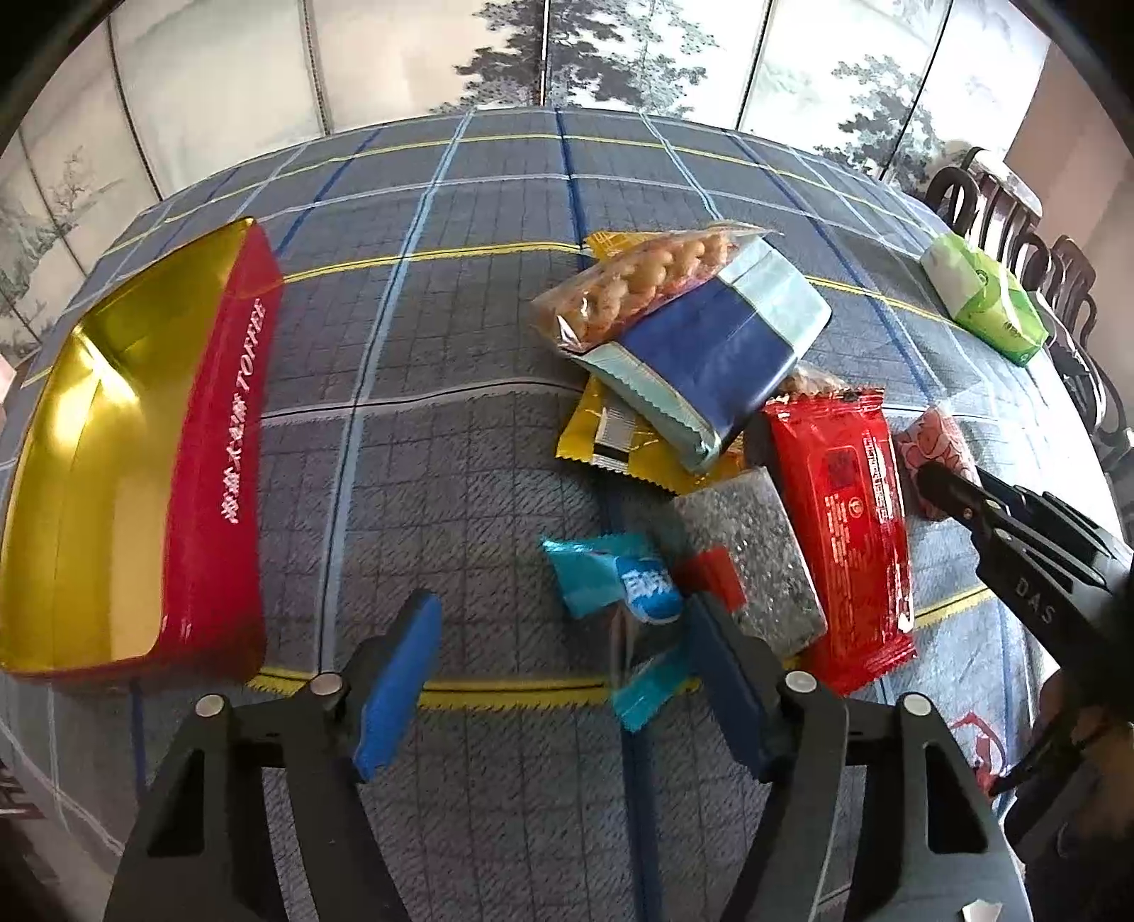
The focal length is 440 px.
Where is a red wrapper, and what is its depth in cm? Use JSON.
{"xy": [833, 440], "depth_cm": 13.1}
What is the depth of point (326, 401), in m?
0.166
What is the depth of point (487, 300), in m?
0.197
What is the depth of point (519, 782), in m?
0.106
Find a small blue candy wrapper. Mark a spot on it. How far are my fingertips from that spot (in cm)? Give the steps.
Where the fingertips would meet: pixel (564, 596), depth ≈ 13.1 cm
Small blue candy wrapper: pixel (600, 571), depth ≈ 11.5 cm
Forward = object depth - fingertip depth = 11.5 - 13.1 = -1.6 cm
Right of the fingertips ≈ 1.0 cm
Down from the fingertips ≈ -1.1 cm
Total distance = sqrt(forward^2 + right^2 + down^2) = sqrt((-1.6)^2 + 1.0^2 + (-1.1)^2) = 2.2 cm
